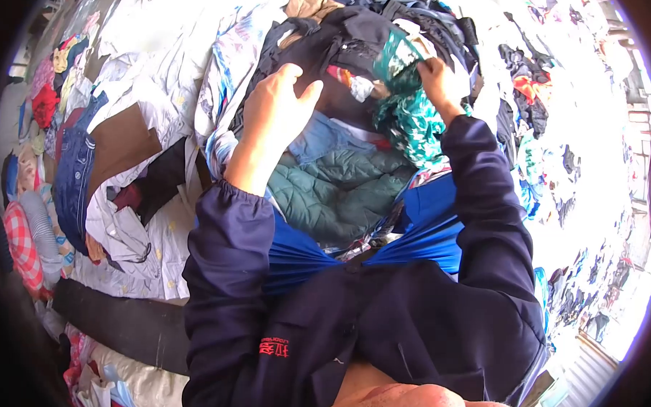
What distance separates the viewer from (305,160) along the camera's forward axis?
68.8 cm

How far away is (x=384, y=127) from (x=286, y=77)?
47.5 cm

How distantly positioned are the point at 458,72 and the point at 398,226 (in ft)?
1.950

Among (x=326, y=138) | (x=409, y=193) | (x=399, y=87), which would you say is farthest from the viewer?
(x=326, y=138)

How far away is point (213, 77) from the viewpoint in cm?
60.6

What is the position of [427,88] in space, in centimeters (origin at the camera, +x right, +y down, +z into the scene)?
(20.0, -22.0, 35.3)

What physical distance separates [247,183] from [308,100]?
139mm

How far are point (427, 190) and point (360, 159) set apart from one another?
26.9 centimetres

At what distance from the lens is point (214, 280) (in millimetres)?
256

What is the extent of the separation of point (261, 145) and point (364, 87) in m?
0.491

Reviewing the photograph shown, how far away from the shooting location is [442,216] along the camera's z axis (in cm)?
45.3

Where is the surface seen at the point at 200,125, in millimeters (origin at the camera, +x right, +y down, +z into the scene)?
(-452, -273, 666)

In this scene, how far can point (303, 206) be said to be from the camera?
0.608 m

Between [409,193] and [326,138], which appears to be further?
[326,138]

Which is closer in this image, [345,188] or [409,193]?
[409,193]

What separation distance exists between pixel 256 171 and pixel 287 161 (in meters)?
0.461

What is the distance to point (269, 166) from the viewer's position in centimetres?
27.3

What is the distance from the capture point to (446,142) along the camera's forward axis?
0.382 meters

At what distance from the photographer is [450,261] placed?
1.373 feet

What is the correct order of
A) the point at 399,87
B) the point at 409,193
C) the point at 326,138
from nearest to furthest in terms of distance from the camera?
the point at 399,87 → the point at 409,193 → the point at 326,138

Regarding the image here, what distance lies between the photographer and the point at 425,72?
360 millimetres

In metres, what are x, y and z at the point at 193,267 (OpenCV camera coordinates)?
(-0.188, 0.095, 0.267)
